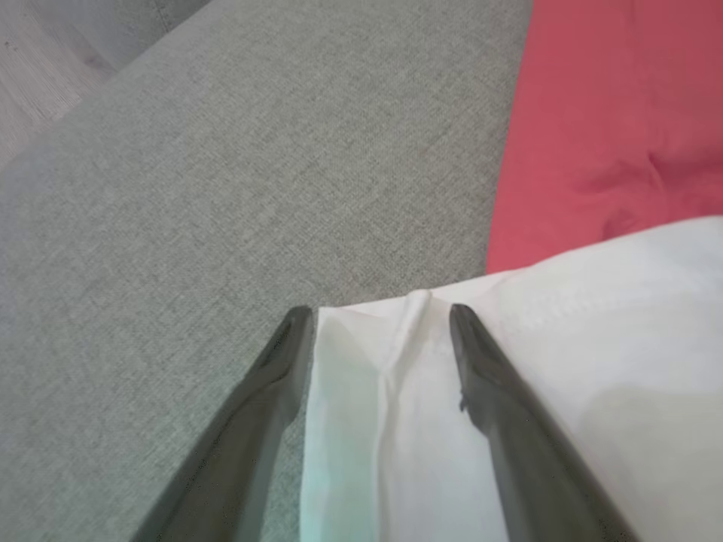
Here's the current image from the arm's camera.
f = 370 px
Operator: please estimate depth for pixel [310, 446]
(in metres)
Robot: Around 0.099 metres.
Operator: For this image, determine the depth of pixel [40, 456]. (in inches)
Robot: Around 4.7 inches.
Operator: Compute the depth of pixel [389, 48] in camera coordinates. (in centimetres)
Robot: Around 15.1 centimetres.
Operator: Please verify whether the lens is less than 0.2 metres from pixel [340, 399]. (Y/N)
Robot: Y.
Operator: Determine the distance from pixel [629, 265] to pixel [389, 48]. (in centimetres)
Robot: Around 12.3 centimetres.
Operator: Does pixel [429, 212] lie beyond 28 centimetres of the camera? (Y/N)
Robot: N.
